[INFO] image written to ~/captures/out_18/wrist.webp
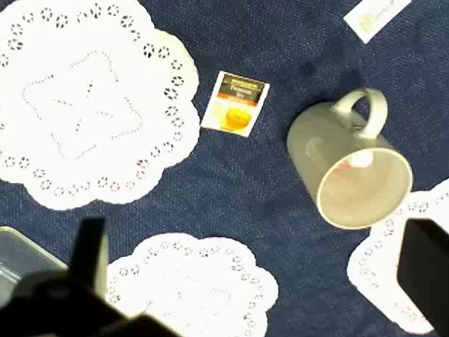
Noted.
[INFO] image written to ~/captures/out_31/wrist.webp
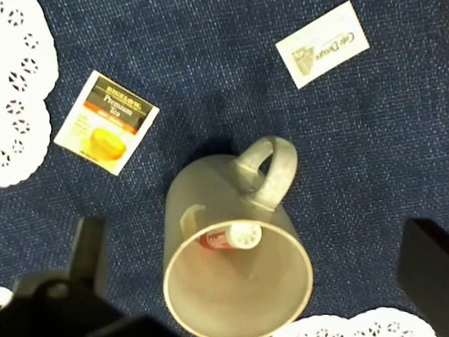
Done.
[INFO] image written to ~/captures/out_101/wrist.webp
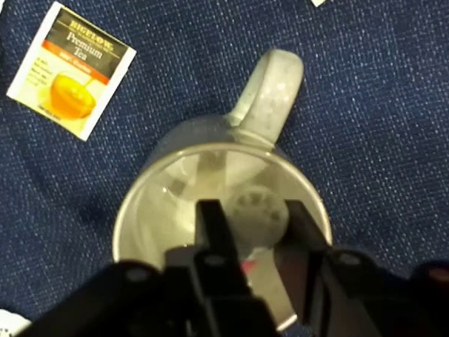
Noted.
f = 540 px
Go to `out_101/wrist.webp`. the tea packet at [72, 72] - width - 6 centimetres
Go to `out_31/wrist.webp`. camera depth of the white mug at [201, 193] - 36 centimetres
